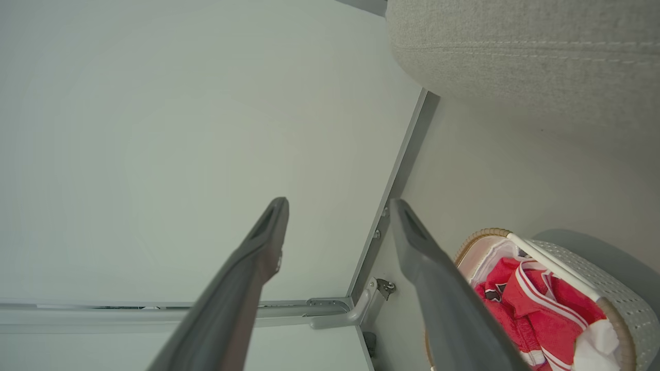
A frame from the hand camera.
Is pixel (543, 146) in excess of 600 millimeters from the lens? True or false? False.
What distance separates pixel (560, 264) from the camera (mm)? 279 millimeters.
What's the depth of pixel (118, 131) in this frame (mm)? 565 millimeters.
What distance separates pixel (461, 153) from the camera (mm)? 632 millimeters.
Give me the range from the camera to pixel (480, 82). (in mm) 224 millimeters.
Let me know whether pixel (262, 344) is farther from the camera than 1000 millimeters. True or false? False.
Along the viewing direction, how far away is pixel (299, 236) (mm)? 849 millimeters.
